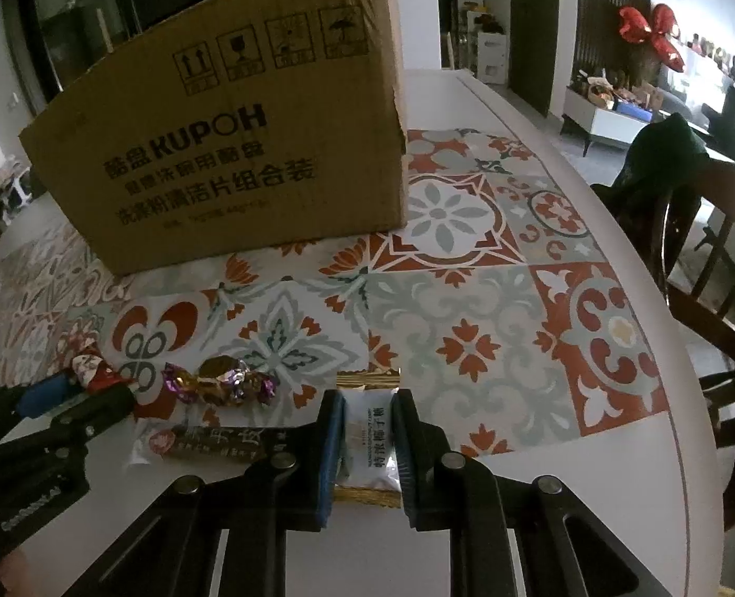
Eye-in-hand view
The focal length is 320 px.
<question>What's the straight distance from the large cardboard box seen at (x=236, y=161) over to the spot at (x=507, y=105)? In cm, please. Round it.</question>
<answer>~34 cm.</answer>
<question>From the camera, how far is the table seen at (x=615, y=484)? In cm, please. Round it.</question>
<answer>~9 cm.</answer>
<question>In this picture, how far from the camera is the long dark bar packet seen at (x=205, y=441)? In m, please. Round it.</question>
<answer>~0.10 m.</answer>
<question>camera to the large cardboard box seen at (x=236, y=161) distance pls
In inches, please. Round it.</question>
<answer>~6 in.</answer>
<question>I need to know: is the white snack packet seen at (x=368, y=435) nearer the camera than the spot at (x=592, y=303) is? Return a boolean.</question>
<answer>True</answer>
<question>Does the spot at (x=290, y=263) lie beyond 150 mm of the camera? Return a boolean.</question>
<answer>True</answer>
